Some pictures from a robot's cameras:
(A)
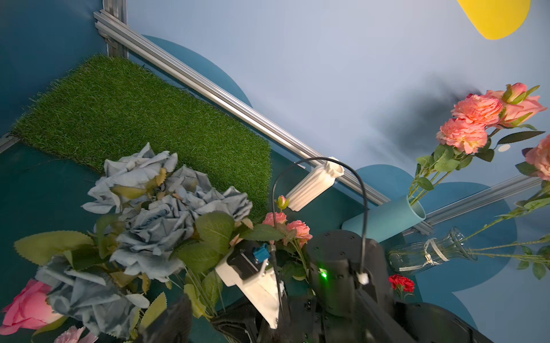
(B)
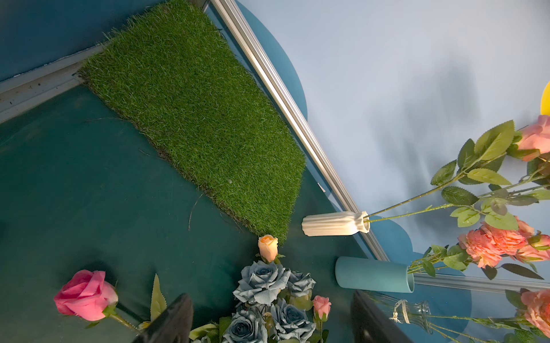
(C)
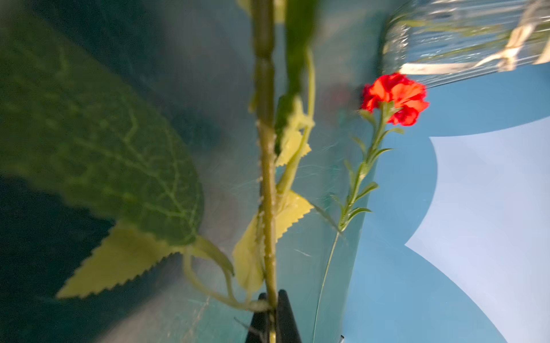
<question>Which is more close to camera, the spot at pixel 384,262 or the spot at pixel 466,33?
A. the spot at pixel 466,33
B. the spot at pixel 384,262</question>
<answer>A</answer>
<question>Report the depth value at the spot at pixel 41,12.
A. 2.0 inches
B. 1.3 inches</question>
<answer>A</answer>
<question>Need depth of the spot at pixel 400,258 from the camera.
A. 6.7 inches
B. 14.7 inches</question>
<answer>B</answer>
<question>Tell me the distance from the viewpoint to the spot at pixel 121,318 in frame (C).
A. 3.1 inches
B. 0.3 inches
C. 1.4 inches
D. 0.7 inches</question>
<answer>A</answer>
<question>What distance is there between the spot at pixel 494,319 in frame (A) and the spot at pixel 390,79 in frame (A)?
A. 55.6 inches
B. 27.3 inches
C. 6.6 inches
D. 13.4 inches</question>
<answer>B</answer>
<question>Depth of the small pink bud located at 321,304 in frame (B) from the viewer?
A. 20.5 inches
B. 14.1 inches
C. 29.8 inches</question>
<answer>A</answer>
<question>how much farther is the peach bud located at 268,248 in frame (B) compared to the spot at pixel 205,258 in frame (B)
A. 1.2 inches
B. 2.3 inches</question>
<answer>B</answer>
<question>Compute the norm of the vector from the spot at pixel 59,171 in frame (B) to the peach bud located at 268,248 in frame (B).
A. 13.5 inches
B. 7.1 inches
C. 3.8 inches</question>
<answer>A</answer>
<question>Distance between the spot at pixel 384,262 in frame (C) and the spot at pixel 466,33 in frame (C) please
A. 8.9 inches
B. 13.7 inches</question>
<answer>B</answer>
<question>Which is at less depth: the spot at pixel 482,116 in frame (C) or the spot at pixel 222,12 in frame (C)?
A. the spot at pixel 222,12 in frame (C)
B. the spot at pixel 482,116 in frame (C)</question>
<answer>A</answer>
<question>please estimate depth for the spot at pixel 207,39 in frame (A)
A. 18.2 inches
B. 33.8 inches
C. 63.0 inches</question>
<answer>A</answer>
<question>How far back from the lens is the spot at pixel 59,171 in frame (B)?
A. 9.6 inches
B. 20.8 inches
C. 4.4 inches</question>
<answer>A</answer>
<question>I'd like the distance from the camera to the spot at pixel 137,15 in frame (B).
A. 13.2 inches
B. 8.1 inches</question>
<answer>A</answer>
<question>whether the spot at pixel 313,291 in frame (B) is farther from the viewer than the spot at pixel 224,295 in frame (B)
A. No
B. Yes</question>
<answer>B</answer>
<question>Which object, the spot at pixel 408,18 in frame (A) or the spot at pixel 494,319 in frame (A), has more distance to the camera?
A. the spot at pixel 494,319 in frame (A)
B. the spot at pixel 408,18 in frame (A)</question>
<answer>A</answer>
